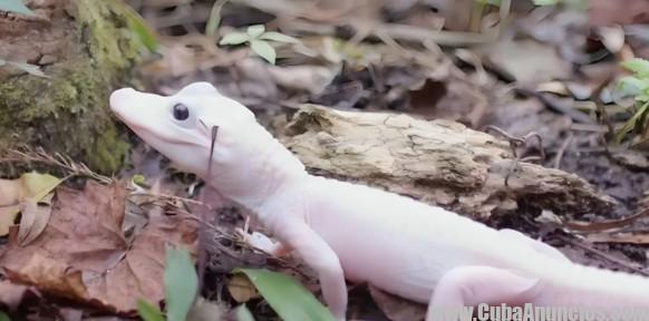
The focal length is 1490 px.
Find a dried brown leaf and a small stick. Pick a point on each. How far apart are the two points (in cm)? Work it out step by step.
Dried brown leaf: at (34, 219), depth ≈ 65.5 cm
Small stick: at (204, 220), depth ≈ 64.0 cm
Offset across the image ≈ 7.6 cm
Depth offset = 65.5 − 64.0 = 1.5 cm
Straight-line distance = √(offset across the image² + depth offset²) = √(7.6² + 1.5²) = 7.7 cm
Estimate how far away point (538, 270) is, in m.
0.627
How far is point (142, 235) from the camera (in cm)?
65.1
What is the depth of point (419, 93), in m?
0.922
